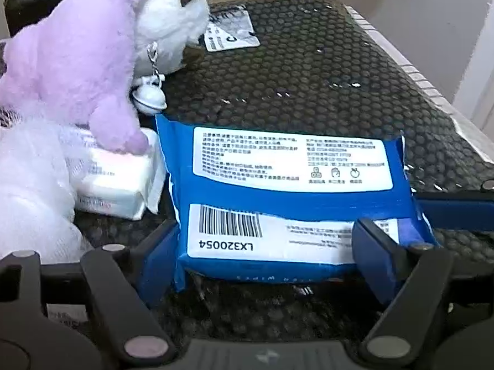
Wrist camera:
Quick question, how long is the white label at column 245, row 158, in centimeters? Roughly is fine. About 9 cm
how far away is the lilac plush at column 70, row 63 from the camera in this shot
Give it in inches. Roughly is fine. About 7 in
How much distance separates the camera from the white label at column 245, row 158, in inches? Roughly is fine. About 7 in
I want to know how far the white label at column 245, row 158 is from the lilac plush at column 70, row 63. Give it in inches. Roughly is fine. About 4 in
